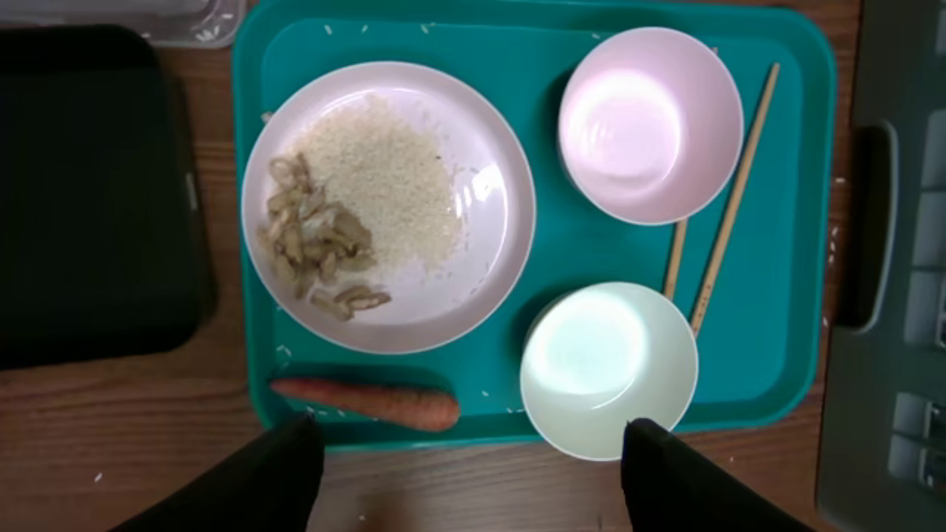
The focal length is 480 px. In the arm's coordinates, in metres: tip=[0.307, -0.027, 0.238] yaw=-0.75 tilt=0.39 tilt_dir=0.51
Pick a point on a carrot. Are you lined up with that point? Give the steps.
Carrot: pixel (416, 408)
Where the gripper would land: (429, 285)
Gap right in the image ≈ -0.010 m
Gap up in the image ≈ -0.080 m
Image right, in the arm's axes = (cos(yaw), sin(yaw)) = (cos(-0.75), sin(-0.75)) = (0.732, -0.682)
Image up, in the arm's axes = (-sin(yaw), cos(yaw)) = (0.682, 0.732)
Move = gap right × image right + gap up × image up = -0.010 × (0.732, -0.682) + (-0.080) × (0.682, 0.732) = (-0.062, -0.052) m
Goal = tip + move = (0.307, -0.027) + (-0.062, -0.052) = (0.245, -0.079) m
Length of the move = √((-0.062)² + (-0.052)²) = 0.081 m
Lined up (within 0.02 m)? 0.081 ≥ 0.02, so no
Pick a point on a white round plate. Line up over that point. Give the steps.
White round plate: pixel (445, 300)
Where the gripper would land: (429, 285)
Gap right in the image ≈ 0.011 m
Gap up in the image ≈ -0.010 m
Image right, in the arm's axes = (cos(yaw), sin(yaw)) = (cos(-0.75), sin(-0.75)) = (0.732, -0.682)
Image up, in the arm's axes = (-sin(yaw), cos(yaw)) = (0.682, 0.732)
Move = gap right × image right + gap up × image up = 0.011 × (0.732, -0.682) + (-0.010) × (0.682, 0.732) = (0.001, -0.015) m
Goal = tip + move = (0.307, -0.027) + (0.001, -0.015) = (0.308, -0.042) m
Length of the move = √(0.001² + (-0.015)²) = 0.015 m
Already lined up (within 0.02 m)? 0.015 < 0.02, so yes
